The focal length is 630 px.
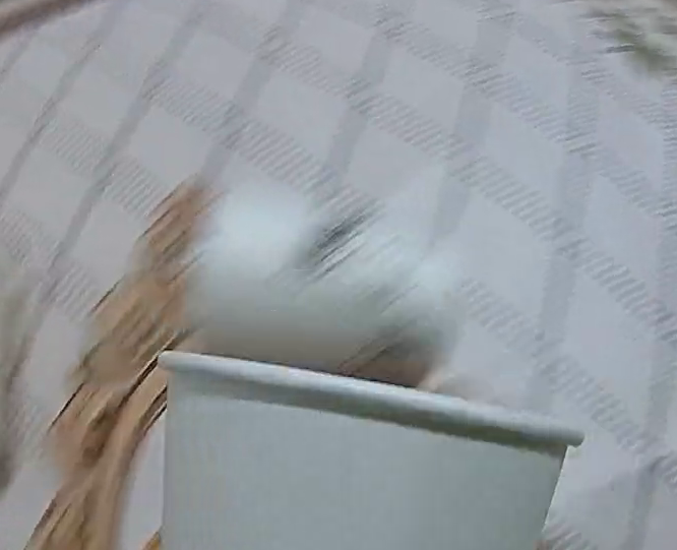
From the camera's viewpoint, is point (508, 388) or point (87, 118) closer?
point (508, 388)

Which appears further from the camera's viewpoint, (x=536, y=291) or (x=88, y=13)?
(x=88, y=13)

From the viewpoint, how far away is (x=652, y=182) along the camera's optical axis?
0.315 meters

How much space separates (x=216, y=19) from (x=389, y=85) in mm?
121

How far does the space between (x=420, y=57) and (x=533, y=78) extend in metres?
0.066

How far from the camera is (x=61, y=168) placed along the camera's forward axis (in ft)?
1.063

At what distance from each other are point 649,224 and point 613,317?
0.063 metres

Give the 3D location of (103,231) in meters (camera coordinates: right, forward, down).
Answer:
(-0.118, 0.304, -0.027)

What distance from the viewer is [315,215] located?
0.235 m

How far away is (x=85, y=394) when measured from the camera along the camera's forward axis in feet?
0.877

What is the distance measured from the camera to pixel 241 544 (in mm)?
78

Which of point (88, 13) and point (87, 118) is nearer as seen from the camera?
point (87, 118)

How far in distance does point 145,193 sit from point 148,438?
0.420ft

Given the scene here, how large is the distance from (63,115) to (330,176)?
0.167m

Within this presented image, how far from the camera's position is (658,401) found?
0.261 metres

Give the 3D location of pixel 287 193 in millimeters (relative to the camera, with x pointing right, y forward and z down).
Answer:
(-25, 309, -41)

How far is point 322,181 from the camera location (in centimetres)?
31.1

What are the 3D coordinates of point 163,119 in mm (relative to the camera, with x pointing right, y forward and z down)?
(-95, 334, -91)

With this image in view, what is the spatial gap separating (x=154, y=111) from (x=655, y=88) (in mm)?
297

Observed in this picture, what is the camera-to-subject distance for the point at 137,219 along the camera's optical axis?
0.306m

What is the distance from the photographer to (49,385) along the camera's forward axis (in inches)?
10.63

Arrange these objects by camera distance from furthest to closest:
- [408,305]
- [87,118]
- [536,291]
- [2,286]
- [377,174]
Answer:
[87,118]
[377,174]
[536,291]
[2,286]
[408,305]

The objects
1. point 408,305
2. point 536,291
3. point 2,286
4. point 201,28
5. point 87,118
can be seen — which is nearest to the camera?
point 408,305
